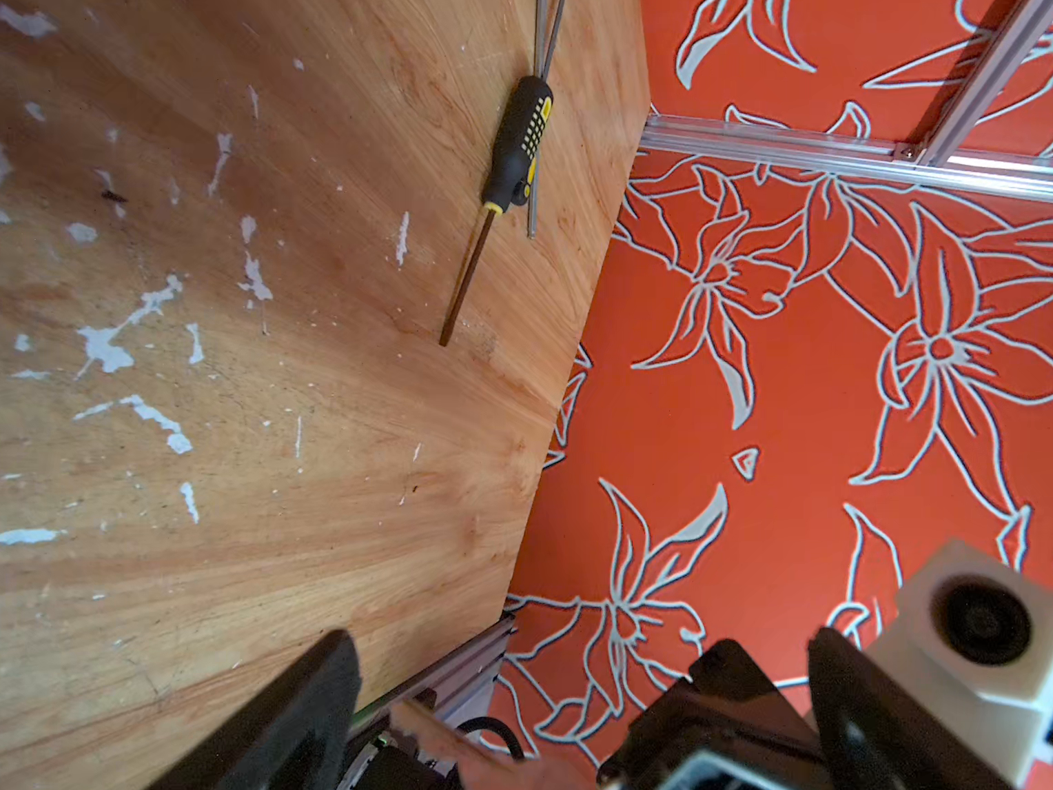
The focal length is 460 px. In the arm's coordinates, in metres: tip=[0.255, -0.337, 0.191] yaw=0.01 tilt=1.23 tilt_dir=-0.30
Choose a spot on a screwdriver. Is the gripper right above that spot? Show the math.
Screwdriver: at (528, 107)
Going straight down, the gripper lands at: (575, 655)
Error right in the picture ≈ 0.299 m (measured parallel to the ground, though from here the point appears left of the landing spot)
Error up in the picture ≈ 0.011 m
Picture right, in the arm's axes = (cos(yaw), sin(yaw)) = (cos(0.01), sin(0.01)) = (1.000, 0.010)
Picture up, in the arm's axes = (-sin(yaw), cos(yaw)) = (-0.010, 1.000)
Move = error right × picture right + error up × picture up = 0.299 × (1.000, 0.010) + 0.011 × (-0.010, 1.000) = (0.299, 0.014) m
Goal = tip + move = (0.255, -0.337) + (0.299, 0.014) = (0.554, -0.323) m
Length of the move = √(0.299² + 0.014²) = 0.299 m
Lined up (within 0.02 m)? 0.299 ≥ 0.02, so no
